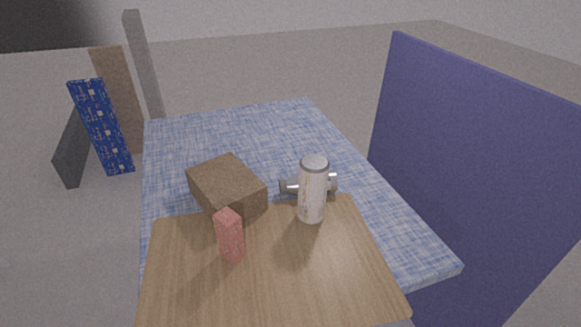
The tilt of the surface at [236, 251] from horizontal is 90°.
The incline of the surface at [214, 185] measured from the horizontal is 0°.
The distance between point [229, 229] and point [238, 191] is 11.5cm.
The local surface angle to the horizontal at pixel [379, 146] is 90°.
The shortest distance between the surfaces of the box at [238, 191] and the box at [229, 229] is 3.2cm.
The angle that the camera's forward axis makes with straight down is 53°.
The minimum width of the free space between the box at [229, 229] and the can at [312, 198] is 12.4cm.
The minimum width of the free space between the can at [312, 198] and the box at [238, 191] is 5.9cm.
